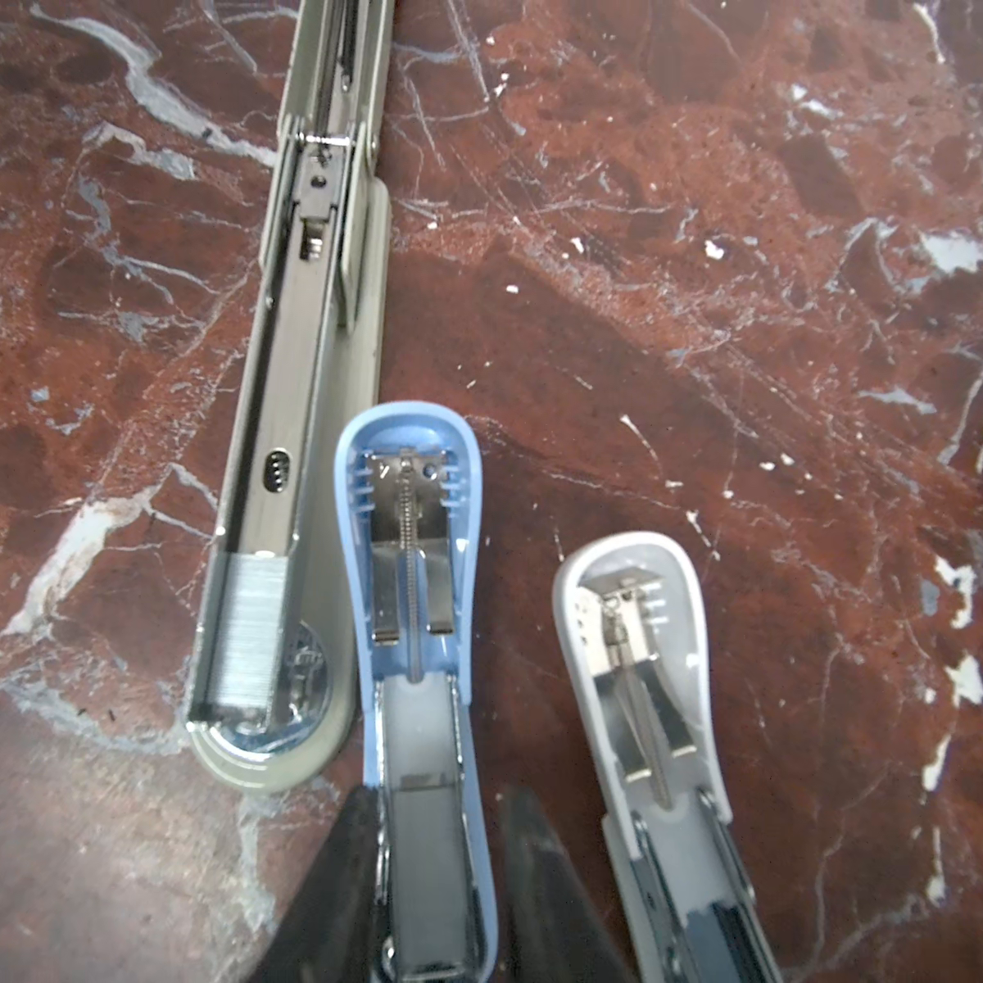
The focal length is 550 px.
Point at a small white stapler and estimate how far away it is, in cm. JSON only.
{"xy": [637, 646], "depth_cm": 11.4}
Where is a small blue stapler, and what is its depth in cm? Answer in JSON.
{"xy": [411, 528], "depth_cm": 11.6}
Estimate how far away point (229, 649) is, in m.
0.104
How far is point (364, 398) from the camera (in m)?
0.144
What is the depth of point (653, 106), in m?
0.184
